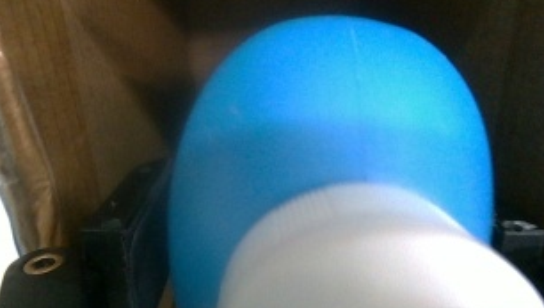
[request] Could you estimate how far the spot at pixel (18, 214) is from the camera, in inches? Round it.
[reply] Approximately 2 in.
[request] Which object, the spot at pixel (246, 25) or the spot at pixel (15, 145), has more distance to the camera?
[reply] The spot at pixel (246, 25) is further away.
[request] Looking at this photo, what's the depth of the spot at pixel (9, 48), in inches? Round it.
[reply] The spot at pixel (9, 48) sits about 2 in away.
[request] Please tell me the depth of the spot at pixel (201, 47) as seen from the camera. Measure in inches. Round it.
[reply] It's roughly 8 in from the lens.
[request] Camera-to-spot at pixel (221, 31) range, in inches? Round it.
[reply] Around 8 in.
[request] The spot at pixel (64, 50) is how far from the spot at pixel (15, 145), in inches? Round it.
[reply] Best guess: 1 in.
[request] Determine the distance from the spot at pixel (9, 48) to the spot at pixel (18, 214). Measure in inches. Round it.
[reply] Best guess: 1 in.
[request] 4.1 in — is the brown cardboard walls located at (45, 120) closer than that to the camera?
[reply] yes
